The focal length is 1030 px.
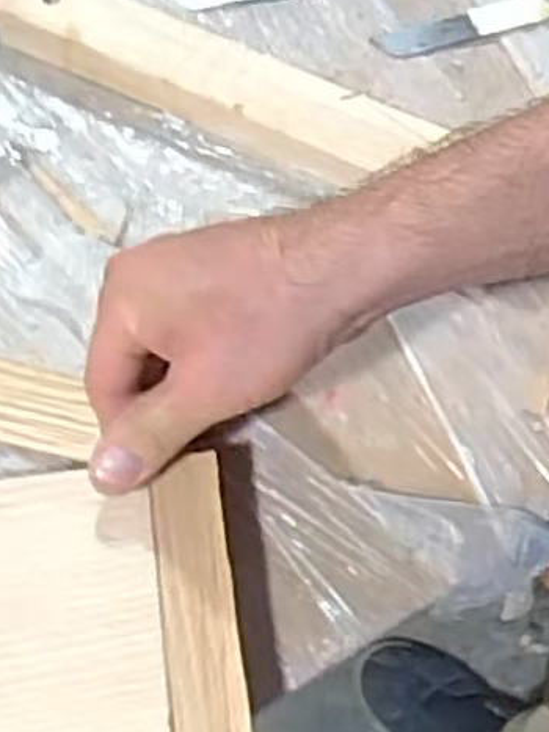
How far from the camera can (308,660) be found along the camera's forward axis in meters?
0.421

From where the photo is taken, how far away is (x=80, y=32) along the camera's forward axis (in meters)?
0.509

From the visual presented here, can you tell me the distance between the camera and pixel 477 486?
0.448 m

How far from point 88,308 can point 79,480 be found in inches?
3.44

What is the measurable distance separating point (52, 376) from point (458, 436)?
0.180 meters

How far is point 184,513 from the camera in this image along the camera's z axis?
408 mm

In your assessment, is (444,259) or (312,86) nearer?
(444,259)

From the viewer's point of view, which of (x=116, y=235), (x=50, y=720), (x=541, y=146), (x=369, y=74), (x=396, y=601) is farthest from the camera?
(x=369, y=74)

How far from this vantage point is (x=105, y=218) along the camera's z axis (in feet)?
1.599

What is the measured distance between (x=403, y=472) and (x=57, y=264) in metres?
0.182

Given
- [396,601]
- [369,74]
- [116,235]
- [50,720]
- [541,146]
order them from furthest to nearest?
[369,74], [116,235], [396,601], [50,720], [541,146]

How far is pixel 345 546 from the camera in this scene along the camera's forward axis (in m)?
0.435

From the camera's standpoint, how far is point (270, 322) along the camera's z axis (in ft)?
1.149

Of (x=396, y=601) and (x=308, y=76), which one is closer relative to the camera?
(x=396, y=601)

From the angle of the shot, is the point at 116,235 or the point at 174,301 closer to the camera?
the point at 174,301

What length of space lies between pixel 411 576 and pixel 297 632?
0.171 ft

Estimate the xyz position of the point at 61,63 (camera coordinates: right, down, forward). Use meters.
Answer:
(-0.111, -0.158, 0.525)

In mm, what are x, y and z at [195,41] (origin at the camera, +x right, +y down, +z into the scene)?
(-40, -165, 512)

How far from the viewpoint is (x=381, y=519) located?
0.436 m

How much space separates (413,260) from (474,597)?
0.530 feet

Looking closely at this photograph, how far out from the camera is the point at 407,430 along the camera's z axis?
1.498ft

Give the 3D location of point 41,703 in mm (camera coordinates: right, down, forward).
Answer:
(-83, 120, 381)

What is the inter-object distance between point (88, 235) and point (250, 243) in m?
0.144
